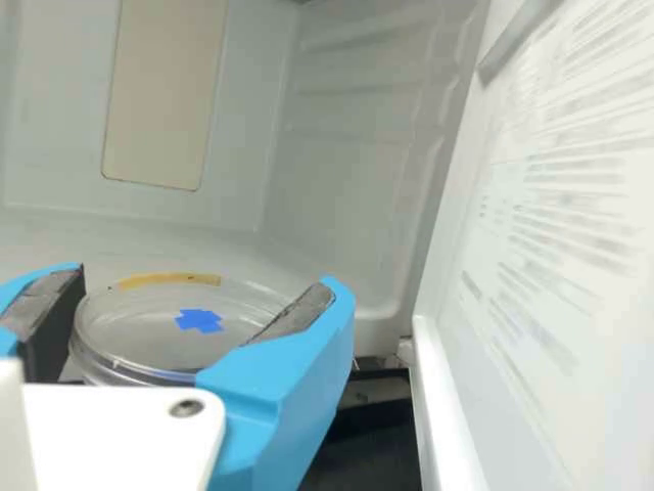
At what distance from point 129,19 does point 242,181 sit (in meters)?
0.18

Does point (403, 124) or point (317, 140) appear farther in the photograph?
point (317, 140)

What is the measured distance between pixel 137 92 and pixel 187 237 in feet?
0.49

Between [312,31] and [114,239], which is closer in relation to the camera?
[114,239]

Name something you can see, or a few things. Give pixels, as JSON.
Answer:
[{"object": "clear petri dish", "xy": [143, 328]}]

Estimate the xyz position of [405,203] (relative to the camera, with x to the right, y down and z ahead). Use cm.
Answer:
(5.5, -3.2, 33.3)

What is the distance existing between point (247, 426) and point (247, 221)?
459mm

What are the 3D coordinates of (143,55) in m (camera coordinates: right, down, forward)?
(-0.180, -0.183, 0.433)

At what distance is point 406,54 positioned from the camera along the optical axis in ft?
1.16

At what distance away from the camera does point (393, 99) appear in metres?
0.36

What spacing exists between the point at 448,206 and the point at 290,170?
0.24m

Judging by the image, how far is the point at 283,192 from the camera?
0.49m

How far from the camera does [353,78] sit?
0.41m

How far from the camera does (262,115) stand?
19.84 inches

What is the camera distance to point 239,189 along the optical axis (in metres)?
0.51

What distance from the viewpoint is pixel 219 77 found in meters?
0.47

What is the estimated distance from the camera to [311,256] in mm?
430
